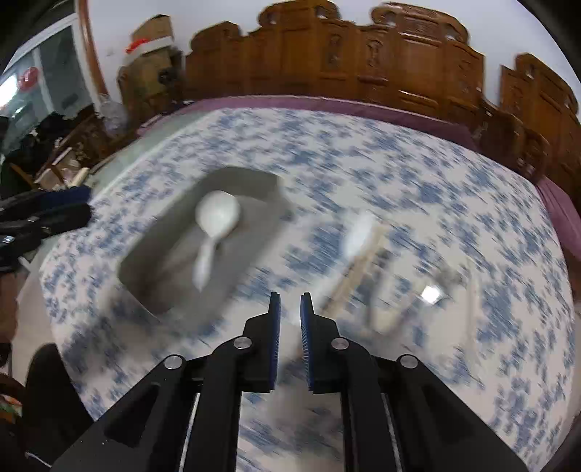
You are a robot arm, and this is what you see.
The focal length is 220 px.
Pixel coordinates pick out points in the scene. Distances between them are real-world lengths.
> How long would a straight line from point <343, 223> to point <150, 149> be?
From point <343, 223> to point <150, 149> it is 63.8 centimeters.
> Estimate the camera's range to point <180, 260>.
The estimated depth of point <180, 260> from the camera is 26.5 centimeters.
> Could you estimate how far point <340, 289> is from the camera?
Seen from the camera, point <340, 289> lies at a depth of 22.1 centimeters.
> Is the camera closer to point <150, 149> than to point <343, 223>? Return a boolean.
false
